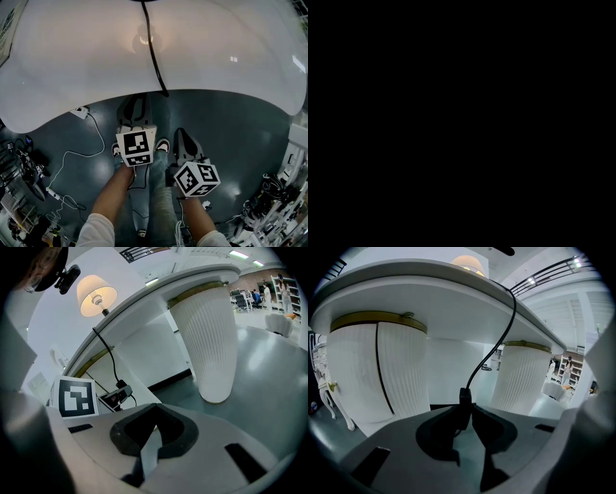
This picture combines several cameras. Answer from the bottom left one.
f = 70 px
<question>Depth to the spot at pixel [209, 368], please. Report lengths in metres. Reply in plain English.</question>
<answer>The spot at pixel [209, 368] appears at a camera distance of 0.314 metres.</answer>
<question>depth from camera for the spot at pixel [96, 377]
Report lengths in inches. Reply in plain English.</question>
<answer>The spot at pixel [96, 377] appears at a camera distance of 11.3 inches.</answer>
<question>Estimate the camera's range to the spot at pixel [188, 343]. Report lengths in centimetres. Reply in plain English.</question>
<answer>The spot at pixel [188, 343] sits 31.7 centimetres from the camera.</answer>
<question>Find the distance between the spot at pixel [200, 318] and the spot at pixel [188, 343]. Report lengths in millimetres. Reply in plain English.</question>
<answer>Between the spot at pixel [200, 318] and the spot at pixel [188, 343], the distance is 134 millimetres.</answer>
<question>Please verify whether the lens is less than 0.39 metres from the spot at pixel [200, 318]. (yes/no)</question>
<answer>yes</answer>
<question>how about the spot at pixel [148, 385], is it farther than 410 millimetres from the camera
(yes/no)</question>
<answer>yes</answer>
